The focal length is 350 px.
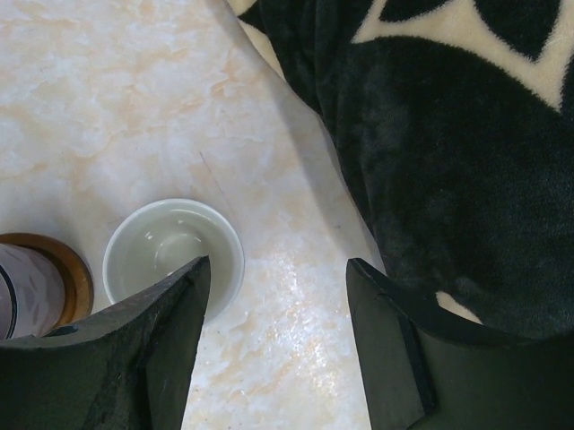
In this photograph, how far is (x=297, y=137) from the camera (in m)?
0.357

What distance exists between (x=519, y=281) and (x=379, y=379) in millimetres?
146

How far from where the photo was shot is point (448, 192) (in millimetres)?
214

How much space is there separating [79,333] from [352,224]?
1.010ft

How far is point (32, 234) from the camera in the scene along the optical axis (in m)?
0.286

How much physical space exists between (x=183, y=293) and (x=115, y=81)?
0.288 metres

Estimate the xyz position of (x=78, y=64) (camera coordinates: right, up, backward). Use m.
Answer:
(-0.190, 0.139, -0.316)

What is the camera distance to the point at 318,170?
35.8 cm

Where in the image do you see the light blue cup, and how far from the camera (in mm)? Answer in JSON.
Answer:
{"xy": [170, 251], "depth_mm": 315}

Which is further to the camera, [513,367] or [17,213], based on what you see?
[17,213]

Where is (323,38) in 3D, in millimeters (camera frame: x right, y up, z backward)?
(26, 131, -253)

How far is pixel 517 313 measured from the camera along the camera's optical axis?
211mm

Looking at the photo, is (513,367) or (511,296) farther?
(511,296)

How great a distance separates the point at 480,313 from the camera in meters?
0.236

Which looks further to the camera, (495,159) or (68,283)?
(68,283)

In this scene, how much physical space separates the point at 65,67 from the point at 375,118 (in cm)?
27.8

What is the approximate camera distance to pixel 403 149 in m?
0.235

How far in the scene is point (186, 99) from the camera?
1.100ft

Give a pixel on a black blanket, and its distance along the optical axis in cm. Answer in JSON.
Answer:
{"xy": [449, 179], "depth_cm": 21.0}
